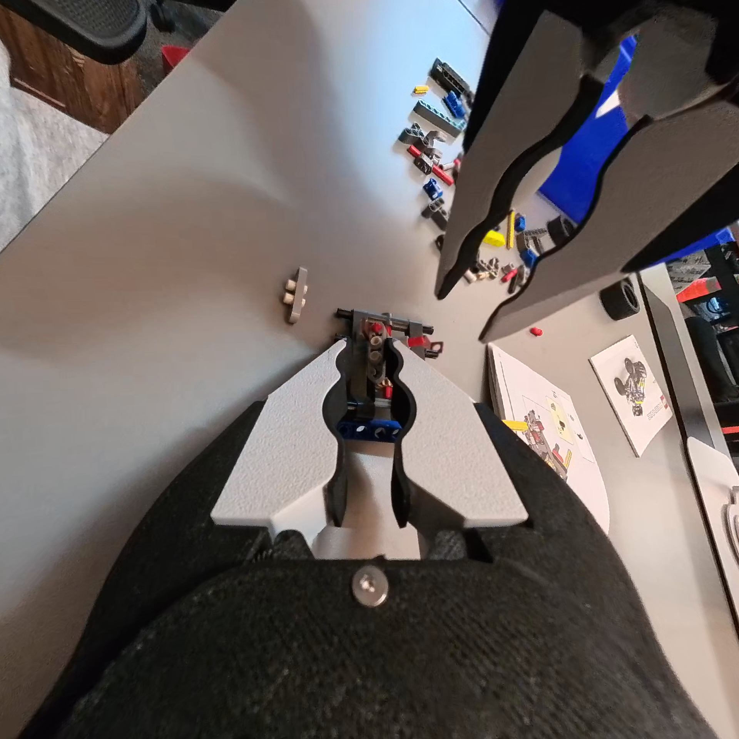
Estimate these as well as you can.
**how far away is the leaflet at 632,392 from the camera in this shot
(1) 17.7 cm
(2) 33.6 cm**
(2)

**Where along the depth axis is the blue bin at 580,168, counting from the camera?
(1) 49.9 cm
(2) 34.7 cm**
(2)

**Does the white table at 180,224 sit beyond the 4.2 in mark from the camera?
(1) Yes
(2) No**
(1)

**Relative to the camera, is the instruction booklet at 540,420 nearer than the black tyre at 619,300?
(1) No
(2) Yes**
(2)

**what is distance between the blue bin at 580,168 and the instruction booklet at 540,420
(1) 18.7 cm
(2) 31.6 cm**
(2)

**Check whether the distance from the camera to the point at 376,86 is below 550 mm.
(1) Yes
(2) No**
(1)

